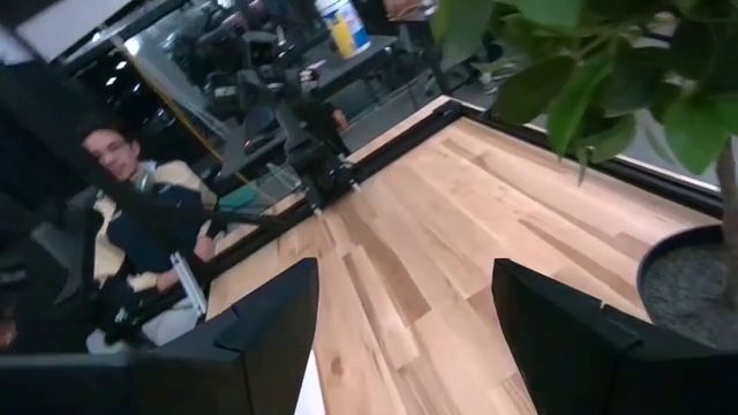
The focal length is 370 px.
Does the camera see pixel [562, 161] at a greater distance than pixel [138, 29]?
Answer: No.
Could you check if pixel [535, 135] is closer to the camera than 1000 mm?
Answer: Yes.
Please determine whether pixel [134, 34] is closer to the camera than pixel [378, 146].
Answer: No.
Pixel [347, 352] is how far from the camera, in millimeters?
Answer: 524 mm.
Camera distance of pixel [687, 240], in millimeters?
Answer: 312 mm.
